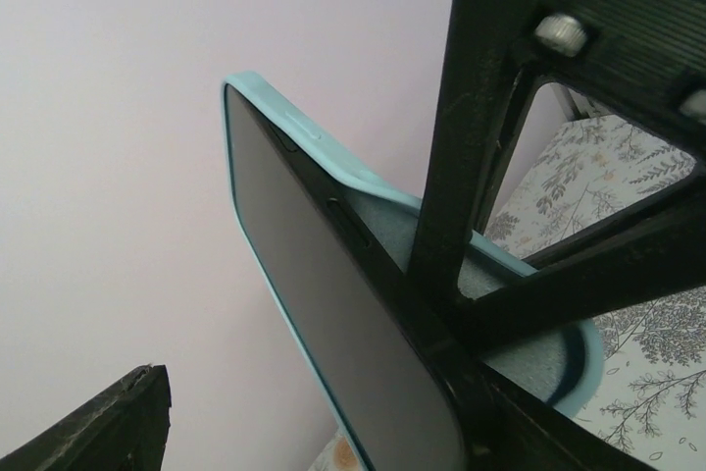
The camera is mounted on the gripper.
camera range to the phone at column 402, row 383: 3.5in.
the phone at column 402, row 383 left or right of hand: Right.
